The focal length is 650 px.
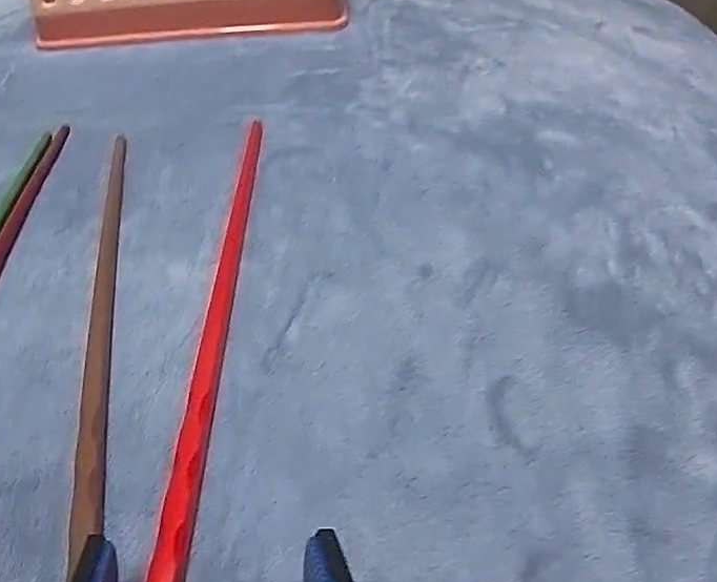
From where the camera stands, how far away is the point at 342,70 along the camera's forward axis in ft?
1.013

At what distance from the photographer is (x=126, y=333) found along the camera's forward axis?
0.180m

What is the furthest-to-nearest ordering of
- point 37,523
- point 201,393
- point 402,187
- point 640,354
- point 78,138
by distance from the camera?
point 78,138, point 402,187, point 640,354, point 201,393, point 37,523

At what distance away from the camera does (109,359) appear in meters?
0.172

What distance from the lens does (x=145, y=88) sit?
0.293 m

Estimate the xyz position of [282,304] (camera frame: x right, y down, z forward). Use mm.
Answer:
(-22, 4, 191)

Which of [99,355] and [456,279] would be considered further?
[456,279]

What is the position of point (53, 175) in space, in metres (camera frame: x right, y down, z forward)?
(-0.118, -0.049, 0.237)

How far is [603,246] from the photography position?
0.222 meters

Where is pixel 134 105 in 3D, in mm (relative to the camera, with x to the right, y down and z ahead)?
(-99, -89, 281)

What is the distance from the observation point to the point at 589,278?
0.209 metres

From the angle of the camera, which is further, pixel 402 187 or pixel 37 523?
pixel 402 187

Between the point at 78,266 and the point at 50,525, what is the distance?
94 millimetres

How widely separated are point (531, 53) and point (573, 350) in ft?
0.733

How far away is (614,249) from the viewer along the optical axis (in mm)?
221

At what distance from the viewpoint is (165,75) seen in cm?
30.5

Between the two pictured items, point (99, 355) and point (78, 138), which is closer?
point (99, 355)

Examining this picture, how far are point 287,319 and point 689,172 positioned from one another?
0.202m

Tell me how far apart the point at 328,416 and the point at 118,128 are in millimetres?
173

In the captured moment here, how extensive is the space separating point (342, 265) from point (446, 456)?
0.073 m

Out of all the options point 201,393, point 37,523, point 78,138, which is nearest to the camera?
point 37,523

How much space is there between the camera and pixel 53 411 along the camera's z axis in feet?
0.517

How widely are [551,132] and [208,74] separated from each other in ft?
0.537
